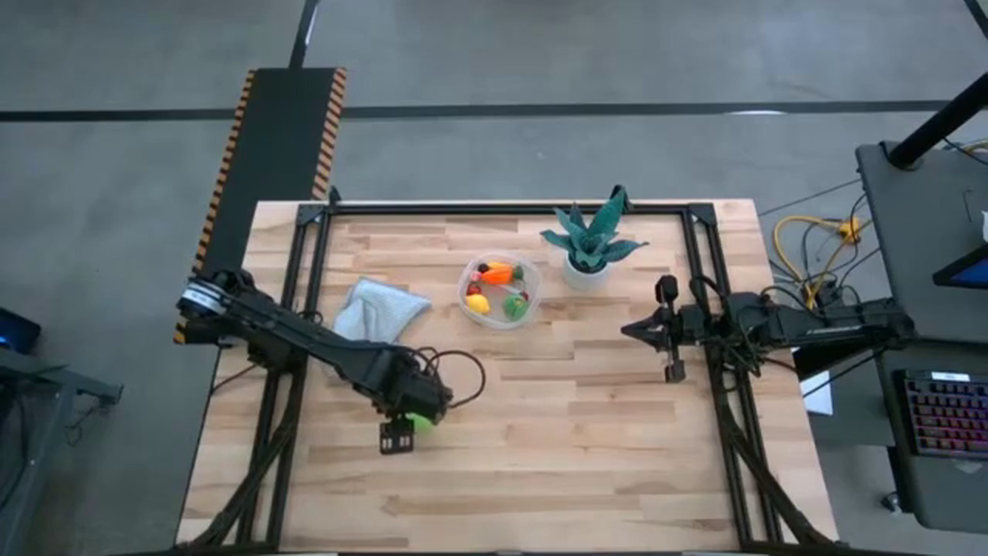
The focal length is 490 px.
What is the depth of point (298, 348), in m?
0.664
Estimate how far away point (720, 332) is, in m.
0.832
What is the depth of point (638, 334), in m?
0.855
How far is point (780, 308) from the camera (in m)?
0.842
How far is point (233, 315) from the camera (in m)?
0.639
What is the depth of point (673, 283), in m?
0.862
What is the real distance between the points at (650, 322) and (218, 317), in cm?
67.2
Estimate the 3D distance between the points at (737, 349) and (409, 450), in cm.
61.2
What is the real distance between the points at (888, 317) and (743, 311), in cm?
27.7
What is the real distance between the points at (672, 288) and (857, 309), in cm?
30.9
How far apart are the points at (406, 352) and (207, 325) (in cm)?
32.6
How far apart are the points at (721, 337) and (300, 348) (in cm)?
67.0
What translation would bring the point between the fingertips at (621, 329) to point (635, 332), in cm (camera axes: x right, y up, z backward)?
2.1, -0.4, 1.3
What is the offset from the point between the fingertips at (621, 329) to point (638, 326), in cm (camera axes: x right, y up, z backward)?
2.8, 0.6, 0.6
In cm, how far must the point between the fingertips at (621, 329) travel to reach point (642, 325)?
3.8
